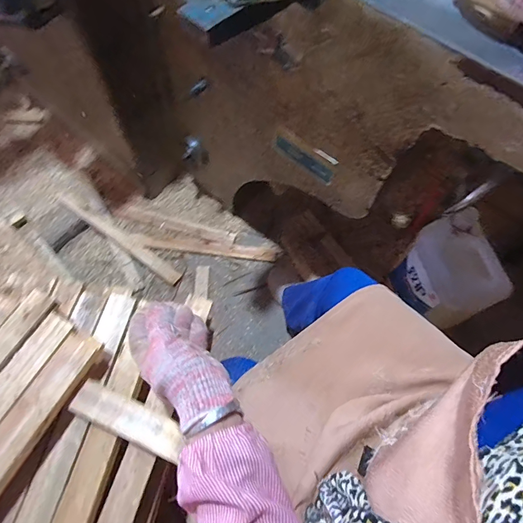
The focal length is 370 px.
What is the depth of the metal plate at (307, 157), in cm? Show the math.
Opposite edges: (275, 137), (332, 178)
Actual span ≈ 14.6 cm
Apparent span = sqrt((332 - 275)^2 + (178 - 137)^2) = 70 px
Depth = focal length * actual span / apparent span = 370 * 14.6 / 70 = 77.2 cm
